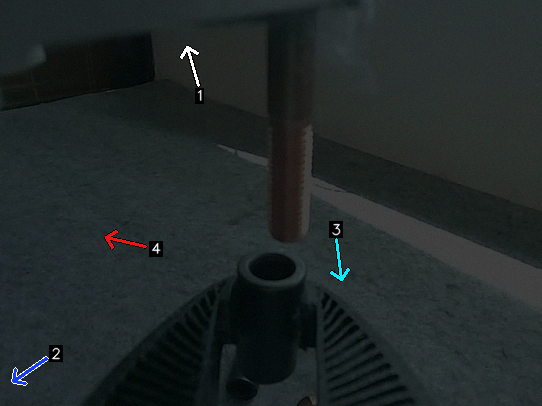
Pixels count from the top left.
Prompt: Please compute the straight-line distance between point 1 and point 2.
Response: roughly 0.561 m

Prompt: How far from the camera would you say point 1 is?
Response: roughly 0.685 m

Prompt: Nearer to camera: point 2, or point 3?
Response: point 2

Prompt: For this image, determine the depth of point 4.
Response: roughly 0.362 m

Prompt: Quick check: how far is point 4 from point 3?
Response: roughly 0.197 m

